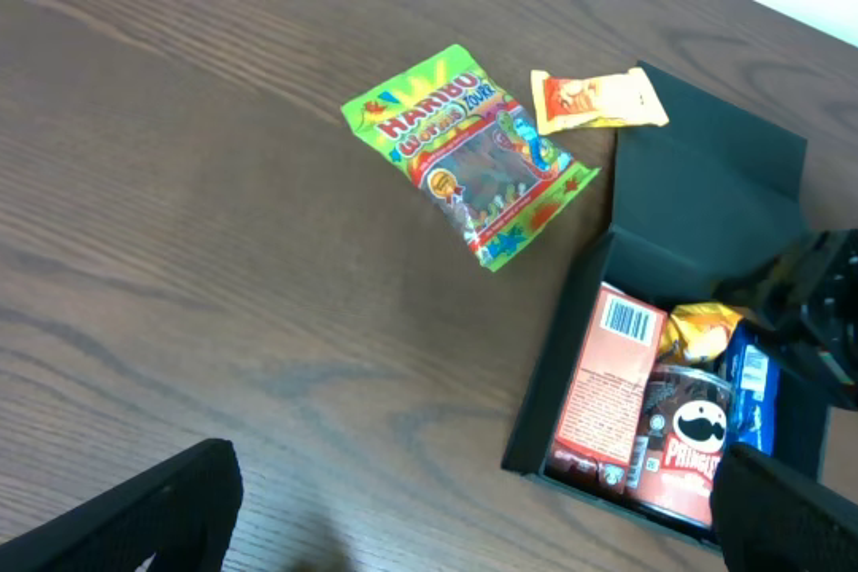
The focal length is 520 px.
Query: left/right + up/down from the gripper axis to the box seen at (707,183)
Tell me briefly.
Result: You'd move 21.1 cm to the right and 4.8 cm down.
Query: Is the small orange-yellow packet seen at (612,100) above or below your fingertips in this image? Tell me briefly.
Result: In the image, the small orange-yellow packet seen at (612,100) is above the fingertips.
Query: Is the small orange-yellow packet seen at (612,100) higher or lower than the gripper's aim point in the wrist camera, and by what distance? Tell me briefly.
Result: Estimate: 1.8 cm up.
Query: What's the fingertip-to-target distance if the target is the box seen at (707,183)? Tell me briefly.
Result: Something like 44.2 cm.
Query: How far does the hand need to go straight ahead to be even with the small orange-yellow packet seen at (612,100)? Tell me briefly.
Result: 42.8 cm ahead.
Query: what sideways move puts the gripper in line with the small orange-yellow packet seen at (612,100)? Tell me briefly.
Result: 12.7 cm to the right, approximately.
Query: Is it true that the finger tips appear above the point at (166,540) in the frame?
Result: Yes.
